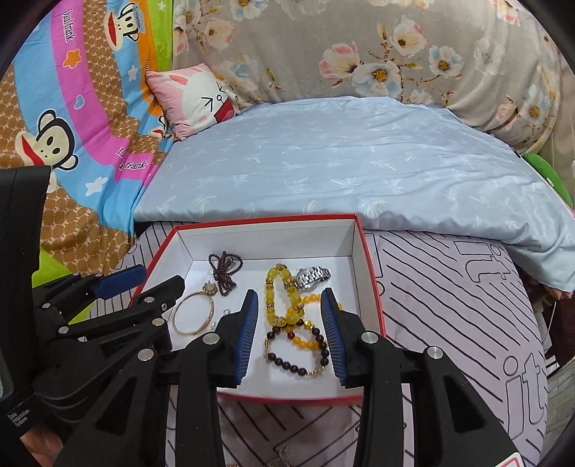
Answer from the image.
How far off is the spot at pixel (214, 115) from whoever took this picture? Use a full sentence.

The spot at pixel (214, 115) sits 78.0 cm from the camera.

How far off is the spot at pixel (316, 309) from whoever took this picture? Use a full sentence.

The spot at pixel (316, 309) sits 22.5 cm from the camera.

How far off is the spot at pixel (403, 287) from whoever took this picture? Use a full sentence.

The spot at pixel (403, 287) sits 22.5 cm from the camera.

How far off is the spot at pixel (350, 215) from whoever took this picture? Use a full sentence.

The spot at pixel (350, 215) sits 23.4 cm from the camera.

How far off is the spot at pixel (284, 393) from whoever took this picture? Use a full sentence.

The spot at pixel (284, 393) sits 16.2 cm from the camera.

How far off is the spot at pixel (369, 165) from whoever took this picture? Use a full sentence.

The spot at pixel (369, 165) sits 37.9 cm from the camera.

